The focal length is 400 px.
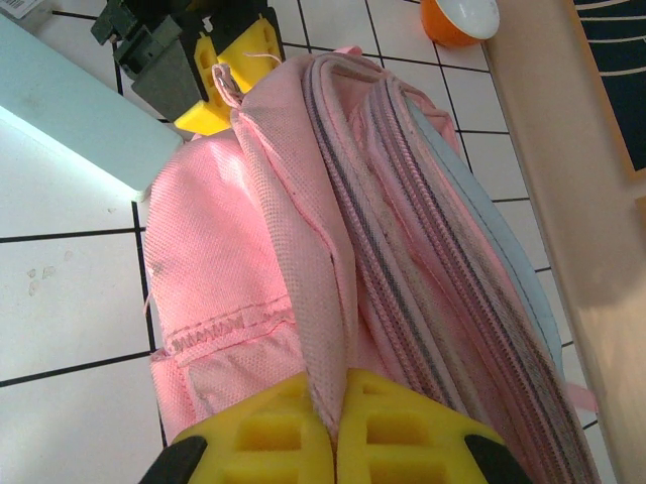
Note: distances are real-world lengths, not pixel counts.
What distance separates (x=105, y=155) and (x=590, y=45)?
0.574 m

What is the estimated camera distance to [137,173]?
12.35 inches

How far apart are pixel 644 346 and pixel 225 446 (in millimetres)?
590

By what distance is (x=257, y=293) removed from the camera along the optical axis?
0.347 feet

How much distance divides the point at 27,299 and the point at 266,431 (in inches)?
11.46

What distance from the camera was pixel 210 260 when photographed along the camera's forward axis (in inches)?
4.21

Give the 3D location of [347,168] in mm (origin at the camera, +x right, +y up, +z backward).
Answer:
(7, 21, -107)

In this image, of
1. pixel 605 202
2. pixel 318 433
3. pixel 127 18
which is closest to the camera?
pixel 318 433

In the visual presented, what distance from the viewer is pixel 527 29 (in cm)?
56.3

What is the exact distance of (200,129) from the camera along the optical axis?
260 millimetres

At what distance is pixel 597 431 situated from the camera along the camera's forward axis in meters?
0.495

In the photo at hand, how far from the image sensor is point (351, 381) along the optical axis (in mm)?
82

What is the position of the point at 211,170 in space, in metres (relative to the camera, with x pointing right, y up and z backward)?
(-0.032, 0.022, -0.114)

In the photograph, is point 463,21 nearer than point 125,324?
No

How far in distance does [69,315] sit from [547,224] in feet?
1.885

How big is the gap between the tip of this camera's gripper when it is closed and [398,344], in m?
0.020

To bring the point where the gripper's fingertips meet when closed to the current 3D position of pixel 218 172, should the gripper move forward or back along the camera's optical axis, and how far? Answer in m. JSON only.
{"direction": "forward", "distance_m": 0.021}

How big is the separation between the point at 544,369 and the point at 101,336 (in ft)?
0.969

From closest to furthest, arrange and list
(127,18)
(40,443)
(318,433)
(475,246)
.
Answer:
1. (318,433)
2. (475,246)
3. (127,18)
4. (40,443)

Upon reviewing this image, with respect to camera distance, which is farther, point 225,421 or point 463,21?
point 463,21

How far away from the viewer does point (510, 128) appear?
1.896ft

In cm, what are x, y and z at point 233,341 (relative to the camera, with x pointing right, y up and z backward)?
(-2.3, -2.4, -10.2)

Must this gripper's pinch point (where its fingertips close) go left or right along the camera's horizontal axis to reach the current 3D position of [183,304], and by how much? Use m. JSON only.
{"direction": "left", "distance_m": 0.039}

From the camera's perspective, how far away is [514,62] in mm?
583

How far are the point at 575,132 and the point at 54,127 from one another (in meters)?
0.584

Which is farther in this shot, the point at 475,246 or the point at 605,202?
the point at 605,202

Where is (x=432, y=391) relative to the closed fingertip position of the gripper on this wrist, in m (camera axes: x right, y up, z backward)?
(0.025, -0.002, -0.005)
